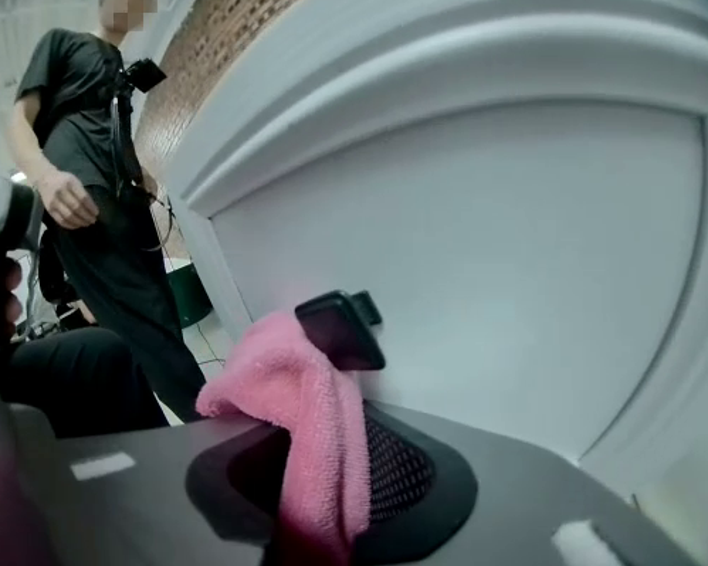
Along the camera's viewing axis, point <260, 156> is 33.1cm out.
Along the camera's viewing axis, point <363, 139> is 23.9cm out.
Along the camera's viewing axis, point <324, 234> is 31.7cm out.
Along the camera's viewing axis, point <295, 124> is 27.5cm out.
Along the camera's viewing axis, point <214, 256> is 54.7cm out.
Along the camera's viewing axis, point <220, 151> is 32.9cm out.
